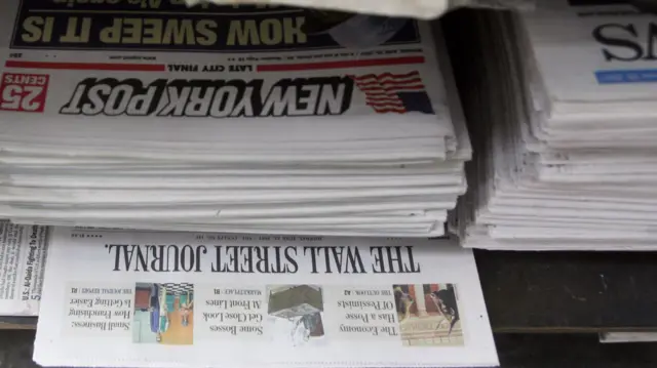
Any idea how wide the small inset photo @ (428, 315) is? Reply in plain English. Around 5.1 cm across.
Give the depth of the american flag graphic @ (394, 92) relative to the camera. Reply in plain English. I'd say 69.6 cm.
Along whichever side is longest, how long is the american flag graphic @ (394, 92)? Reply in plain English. around 5.4 cm
